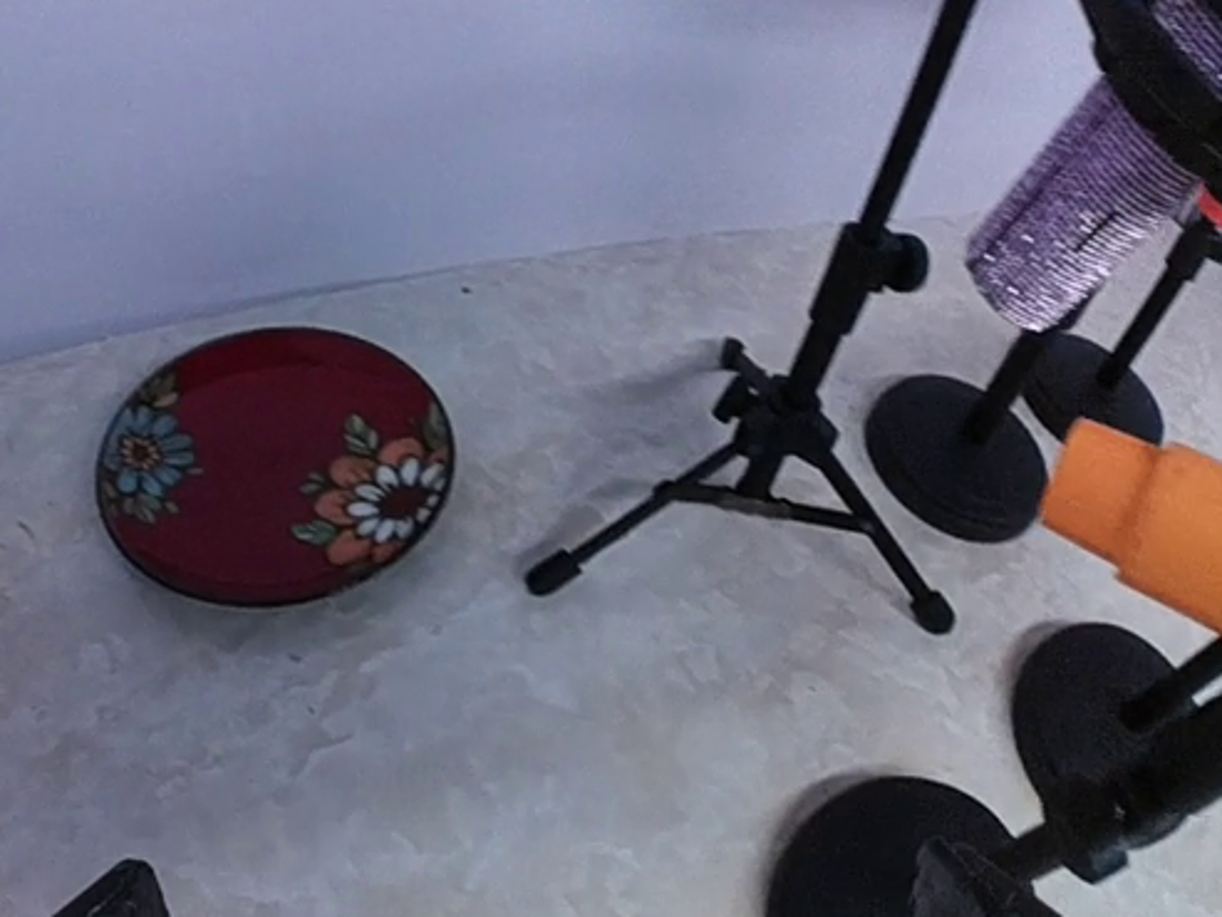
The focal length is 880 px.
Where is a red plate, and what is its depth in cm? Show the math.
Position in the image: (273, 467)
Edge pixels: (103, 510), (447, 424)
Apparent size = √((447 - 103)² + (510 - 424)²) = 355 px
True size ≈ 15.7 cm
Depth = focal length · true size / apparent size = 880 · 15.7 / 355 = 38.9 cm
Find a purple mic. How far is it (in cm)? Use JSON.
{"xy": [1101, 187], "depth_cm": 17.8}
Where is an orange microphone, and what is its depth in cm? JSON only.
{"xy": [1200, 534], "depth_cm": 13.0}
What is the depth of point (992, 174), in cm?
59.9
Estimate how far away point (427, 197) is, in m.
0.45
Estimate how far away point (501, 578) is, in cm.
36.5
